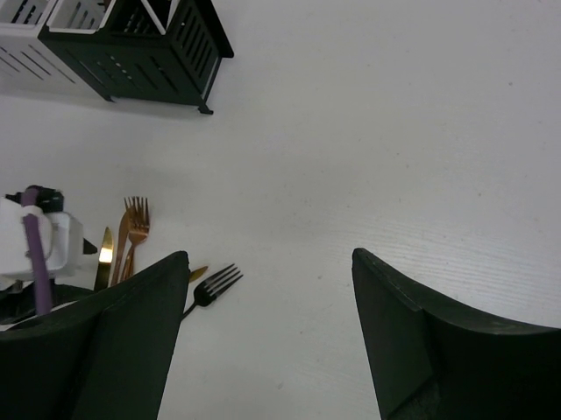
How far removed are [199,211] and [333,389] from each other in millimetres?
262

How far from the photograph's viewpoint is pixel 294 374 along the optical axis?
0.368 meters

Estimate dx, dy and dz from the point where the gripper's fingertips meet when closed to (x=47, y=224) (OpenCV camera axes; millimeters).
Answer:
(-147, -11, 74)

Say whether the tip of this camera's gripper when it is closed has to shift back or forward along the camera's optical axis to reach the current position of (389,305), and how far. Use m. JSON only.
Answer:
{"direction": "back", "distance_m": 0.052}

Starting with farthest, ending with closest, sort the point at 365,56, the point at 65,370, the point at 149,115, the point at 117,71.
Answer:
the point at 149,115, the point at 365,56, the point at 117,71, the point at 65,370

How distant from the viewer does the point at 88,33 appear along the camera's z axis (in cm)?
40.1

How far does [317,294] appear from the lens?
0.389m

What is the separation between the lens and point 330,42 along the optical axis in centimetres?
49.4

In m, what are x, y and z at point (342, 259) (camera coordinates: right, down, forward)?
(0.068, 0.054, 0.395)

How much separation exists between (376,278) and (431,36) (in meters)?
0.474

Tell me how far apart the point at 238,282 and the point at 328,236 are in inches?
4.66

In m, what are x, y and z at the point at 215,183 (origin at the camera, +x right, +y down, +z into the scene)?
(-0.088, -0.039, 0.457)

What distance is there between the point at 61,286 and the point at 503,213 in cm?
45.1

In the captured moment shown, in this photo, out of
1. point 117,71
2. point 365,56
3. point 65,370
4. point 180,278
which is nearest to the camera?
point 65,370

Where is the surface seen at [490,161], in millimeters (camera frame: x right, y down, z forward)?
(241, -59, 398)

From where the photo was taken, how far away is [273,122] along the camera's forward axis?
0.470 meters

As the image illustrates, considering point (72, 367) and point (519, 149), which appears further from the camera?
point (519, 149)

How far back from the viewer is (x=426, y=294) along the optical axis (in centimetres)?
9.2

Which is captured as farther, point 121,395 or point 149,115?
point 149,115

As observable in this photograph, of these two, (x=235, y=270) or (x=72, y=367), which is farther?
(x=235, y=270)

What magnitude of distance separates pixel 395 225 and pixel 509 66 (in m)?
0.256

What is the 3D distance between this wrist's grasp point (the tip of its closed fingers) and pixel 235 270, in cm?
27.5

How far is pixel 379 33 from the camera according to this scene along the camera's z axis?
0.483 meters

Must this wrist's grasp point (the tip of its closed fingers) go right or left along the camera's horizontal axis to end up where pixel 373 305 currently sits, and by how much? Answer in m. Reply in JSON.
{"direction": "right", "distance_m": 0.035}

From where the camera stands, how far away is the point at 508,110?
16.25 inches

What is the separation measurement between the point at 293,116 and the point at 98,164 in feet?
0.960

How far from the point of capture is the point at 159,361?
0.112 meters
